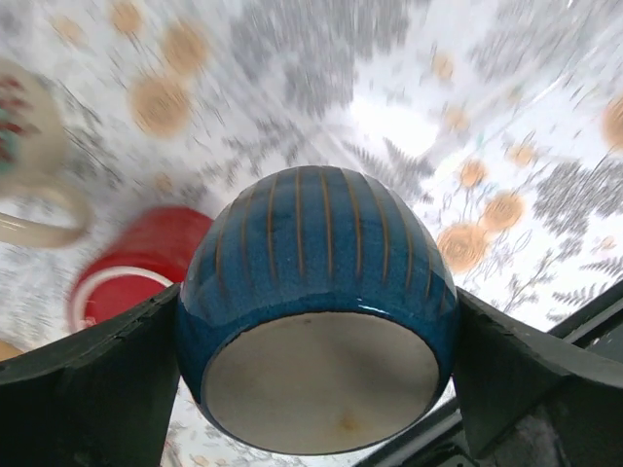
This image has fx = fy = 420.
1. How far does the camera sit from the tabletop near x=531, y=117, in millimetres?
285 millimetres
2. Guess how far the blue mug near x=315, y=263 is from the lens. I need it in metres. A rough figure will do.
0.10 metres
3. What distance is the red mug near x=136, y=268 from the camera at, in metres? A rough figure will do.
0.23 metres
